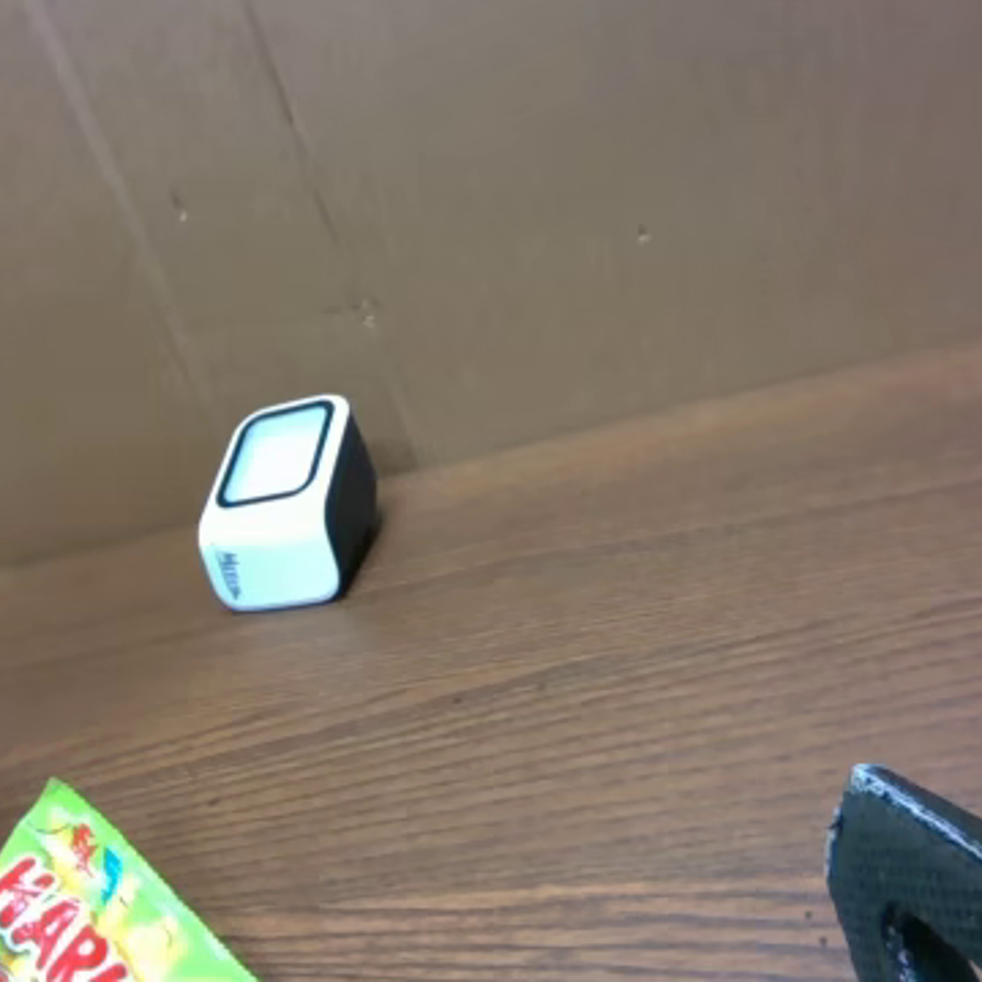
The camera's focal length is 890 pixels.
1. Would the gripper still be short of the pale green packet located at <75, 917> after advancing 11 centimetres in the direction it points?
Yes
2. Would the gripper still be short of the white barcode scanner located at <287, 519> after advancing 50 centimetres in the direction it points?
No
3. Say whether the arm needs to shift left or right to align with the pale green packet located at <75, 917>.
left
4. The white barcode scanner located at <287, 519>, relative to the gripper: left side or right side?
left
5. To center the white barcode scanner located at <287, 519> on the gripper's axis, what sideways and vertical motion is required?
Left 6.7 centimetres / down 16.0 centimetres
